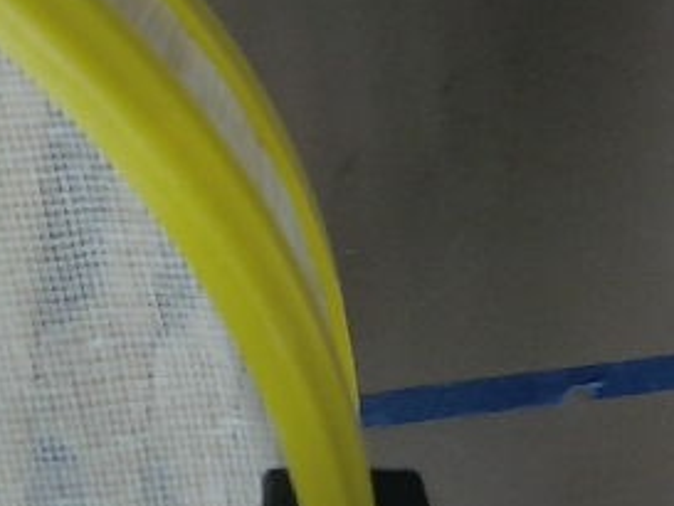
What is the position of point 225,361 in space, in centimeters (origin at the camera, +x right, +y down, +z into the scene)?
(-1.7, 1.7, 17.8)

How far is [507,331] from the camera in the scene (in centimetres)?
30.7

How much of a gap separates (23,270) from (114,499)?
4.2 centimetres

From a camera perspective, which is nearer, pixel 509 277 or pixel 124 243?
pixel 124 243

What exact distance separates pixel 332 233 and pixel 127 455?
0.377 feet

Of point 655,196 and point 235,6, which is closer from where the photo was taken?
point 235,6

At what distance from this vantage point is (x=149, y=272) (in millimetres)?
177

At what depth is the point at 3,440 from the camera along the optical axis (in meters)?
0.192

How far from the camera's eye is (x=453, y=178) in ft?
0.964

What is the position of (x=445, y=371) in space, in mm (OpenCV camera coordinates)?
(28, 31, 308)

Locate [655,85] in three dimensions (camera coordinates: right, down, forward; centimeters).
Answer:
(8.0, -4.3, 29.1)

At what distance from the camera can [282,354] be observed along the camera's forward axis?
12.8 centimetres

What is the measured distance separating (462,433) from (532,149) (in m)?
0.078

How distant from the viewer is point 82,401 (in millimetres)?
190

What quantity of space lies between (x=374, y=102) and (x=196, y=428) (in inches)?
4.92

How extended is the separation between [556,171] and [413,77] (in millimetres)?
45

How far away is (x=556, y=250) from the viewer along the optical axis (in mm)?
302

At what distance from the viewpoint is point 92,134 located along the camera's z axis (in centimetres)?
11.6

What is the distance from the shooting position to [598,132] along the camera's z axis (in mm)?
294

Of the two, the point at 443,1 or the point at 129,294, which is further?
the point at 443,1

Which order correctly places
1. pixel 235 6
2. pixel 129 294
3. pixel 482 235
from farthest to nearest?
pixel 482 235 > pixel 235 6 > pixel 129 294

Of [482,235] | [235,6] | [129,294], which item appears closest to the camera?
[129,294]

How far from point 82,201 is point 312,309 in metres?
0.058
